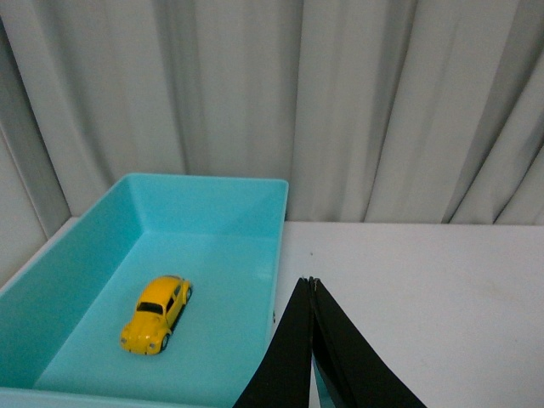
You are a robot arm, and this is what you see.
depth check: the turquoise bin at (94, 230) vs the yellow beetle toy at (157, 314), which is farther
the turquoise bin
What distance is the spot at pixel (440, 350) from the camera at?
37.4 centimeters
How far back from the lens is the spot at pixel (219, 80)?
43.2 centimeters
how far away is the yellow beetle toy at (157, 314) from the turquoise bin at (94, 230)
14.2 centimeters
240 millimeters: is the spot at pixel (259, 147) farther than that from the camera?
yes
